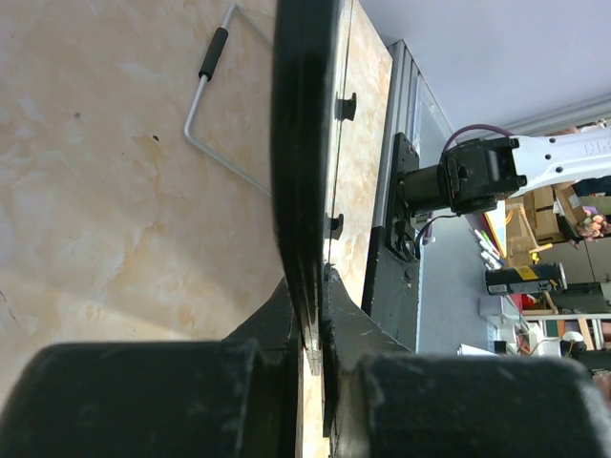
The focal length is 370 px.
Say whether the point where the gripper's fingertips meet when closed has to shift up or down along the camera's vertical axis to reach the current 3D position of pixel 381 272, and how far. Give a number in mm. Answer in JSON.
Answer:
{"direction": "down", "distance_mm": 33}

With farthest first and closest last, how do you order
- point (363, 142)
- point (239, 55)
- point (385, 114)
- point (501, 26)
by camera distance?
point (501, 26), point (385, 114), point (363, 142), point (239, 55)

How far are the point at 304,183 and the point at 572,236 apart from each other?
14.646 ft

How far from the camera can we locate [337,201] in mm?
414

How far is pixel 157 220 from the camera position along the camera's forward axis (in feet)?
0.78

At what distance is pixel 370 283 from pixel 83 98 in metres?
0.34

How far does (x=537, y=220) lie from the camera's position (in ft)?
12.58

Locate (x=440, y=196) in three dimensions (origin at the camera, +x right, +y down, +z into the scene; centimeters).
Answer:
(17.1, -4.4, 49.0)

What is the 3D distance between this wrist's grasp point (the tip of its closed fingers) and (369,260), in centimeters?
32.0

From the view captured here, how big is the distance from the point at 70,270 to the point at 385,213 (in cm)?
37.4

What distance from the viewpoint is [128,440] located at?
0.098ft

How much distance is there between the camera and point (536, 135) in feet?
2.53

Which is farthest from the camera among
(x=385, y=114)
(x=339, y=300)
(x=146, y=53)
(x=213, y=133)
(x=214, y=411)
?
(x=385, y=114)

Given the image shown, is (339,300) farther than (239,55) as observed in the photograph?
No

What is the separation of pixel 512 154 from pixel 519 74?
1.181 ft

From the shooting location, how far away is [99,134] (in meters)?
0.22

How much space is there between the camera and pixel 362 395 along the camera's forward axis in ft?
0.12

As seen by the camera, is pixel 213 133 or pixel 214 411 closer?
pixel 214 411

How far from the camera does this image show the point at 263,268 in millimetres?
306

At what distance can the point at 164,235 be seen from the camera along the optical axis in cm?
24.1

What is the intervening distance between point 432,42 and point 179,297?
0.65 m

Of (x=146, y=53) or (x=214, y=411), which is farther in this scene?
(x=146, y=53)

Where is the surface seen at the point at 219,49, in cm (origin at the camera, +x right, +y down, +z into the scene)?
(-7.4, -14.7, 30.1)

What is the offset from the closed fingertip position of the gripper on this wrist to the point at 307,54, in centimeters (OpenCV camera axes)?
(-0.1, -4.2, -10.0)

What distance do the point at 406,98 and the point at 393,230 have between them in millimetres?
268

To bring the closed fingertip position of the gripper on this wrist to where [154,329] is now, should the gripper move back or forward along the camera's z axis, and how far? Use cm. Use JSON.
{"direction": "forward", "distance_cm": 7.6}

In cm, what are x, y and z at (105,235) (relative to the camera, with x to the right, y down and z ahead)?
(-11.7, 0.3, 21.1)
